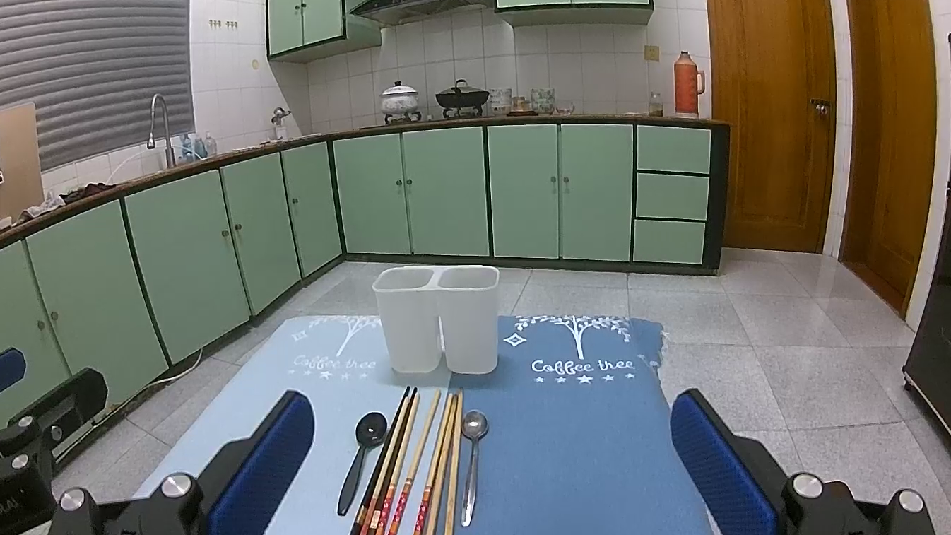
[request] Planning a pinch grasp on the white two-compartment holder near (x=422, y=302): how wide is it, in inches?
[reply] 5.6
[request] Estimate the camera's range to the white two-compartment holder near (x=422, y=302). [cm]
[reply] 50.9
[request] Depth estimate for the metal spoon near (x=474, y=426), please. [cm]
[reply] 44.0
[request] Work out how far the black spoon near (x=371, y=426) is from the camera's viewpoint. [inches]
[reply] 17.1
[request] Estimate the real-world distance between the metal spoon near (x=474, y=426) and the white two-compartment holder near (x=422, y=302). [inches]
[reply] 6.3
